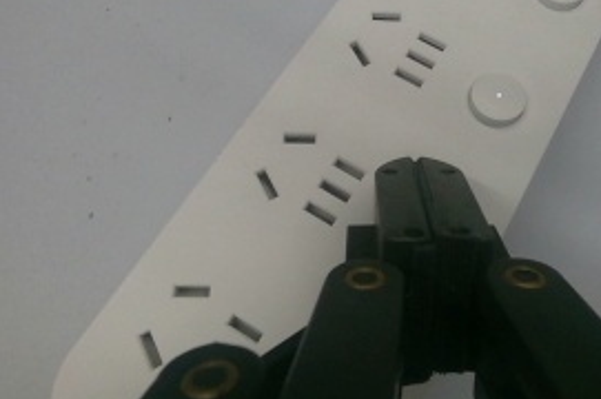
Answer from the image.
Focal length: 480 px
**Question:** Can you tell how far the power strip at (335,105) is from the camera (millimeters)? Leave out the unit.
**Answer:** 118

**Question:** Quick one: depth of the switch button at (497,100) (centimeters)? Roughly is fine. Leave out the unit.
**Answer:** 12

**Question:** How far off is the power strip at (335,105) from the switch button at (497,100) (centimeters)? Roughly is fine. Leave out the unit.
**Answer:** 4

